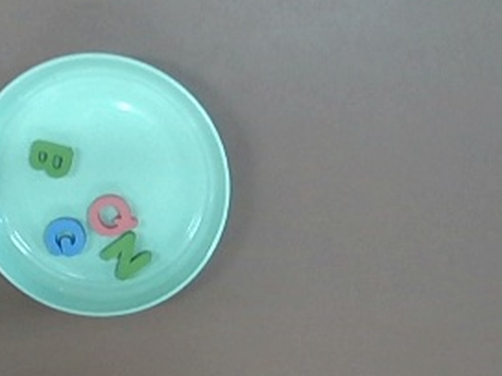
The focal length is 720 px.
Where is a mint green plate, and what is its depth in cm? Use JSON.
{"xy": [85, 128], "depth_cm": 54.2}
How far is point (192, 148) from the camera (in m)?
0.54
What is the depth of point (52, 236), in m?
0.56
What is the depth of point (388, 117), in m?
0.55
